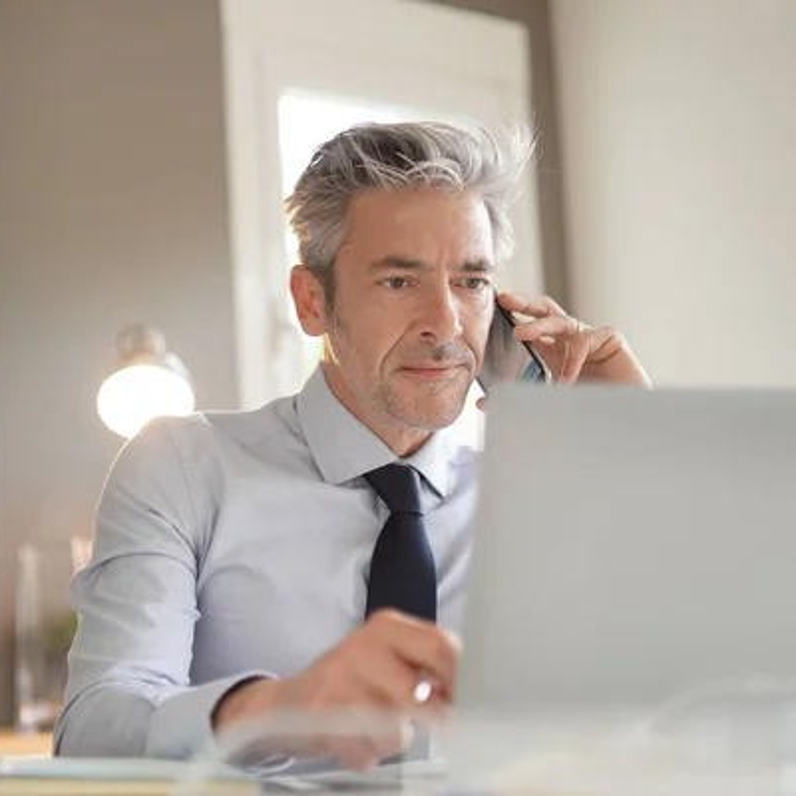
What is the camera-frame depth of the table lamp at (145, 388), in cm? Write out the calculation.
Opposite edges: (129, 324), (128, 438)
True size parallel to the image plane ~ 18.4 cm
Size in the image = sqrt((129 - 128)**2 + (438 - 324)**2) = 114 px
Focal length ~ 1470 px
Distance from the camera = focal length * true size / size in the image = 1470 * 18.4 / 114 = 237.3 cm
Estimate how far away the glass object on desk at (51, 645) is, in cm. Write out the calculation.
Opposite edges: (54, 541), (44, 729)
True size parallel to the image plane ~ 31.3 cm
Size in the image = sqrt((54 - 44)**2 + (729 - 541)**2) = 188 px
Distance from the camera = focal length * true size / size in the image = 1470 * 31.3 / 188 = 244.7 cm
